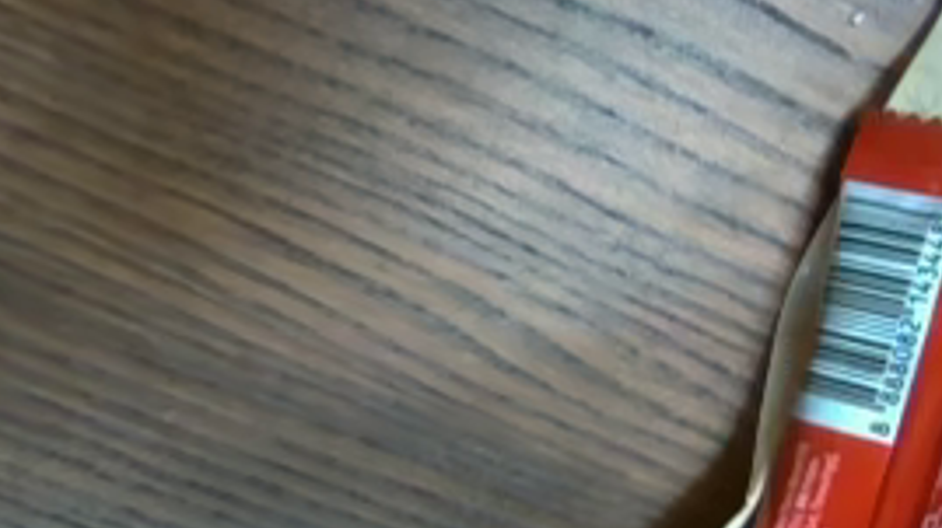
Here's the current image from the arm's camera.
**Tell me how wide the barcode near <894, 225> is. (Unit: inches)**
About 0.5 in.

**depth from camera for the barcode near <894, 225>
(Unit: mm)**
About 149 mm.

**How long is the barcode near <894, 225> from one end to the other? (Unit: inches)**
About 1.3 in.

